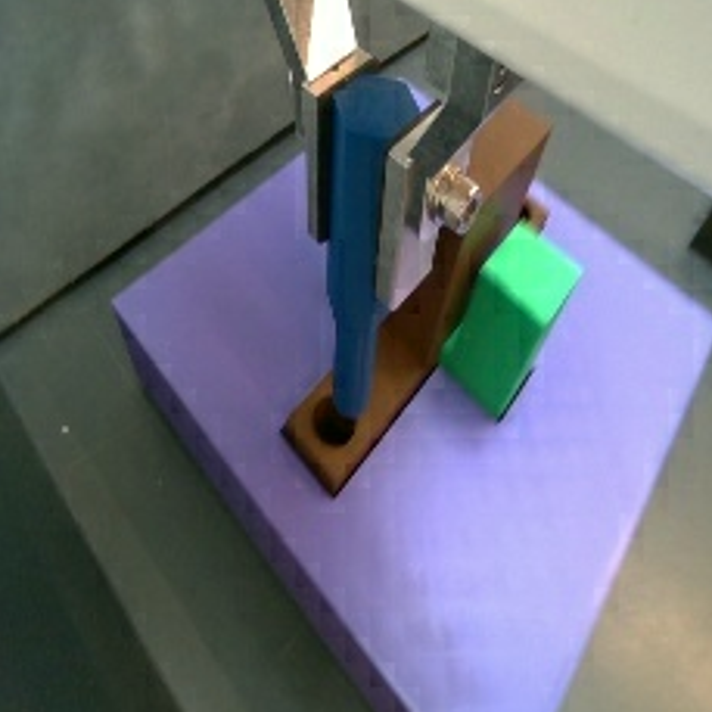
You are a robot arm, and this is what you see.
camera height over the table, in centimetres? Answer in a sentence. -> The lens's height over the table is 24.4 cm.
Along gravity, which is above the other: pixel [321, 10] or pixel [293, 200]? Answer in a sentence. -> Of pixel [321, 10] and pixel [293, 200], pixel [321, 10] is higher.
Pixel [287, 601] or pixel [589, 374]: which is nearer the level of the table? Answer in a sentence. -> The one that's lower is pixel [287, 601].
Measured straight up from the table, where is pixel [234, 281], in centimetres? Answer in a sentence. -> Measured up from the table, pixel [234, 281] is at 5.3 cm.
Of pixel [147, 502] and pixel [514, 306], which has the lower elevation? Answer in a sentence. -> The one that's lower is pixel [147, 502].
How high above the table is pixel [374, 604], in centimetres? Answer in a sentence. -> Measured up from the table, pixel [374, 604] is at 5.2 cm.
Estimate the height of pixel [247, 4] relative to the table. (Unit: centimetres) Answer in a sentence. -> Relative to the table, the height of pixel [247, 4] is 6.4 cm.
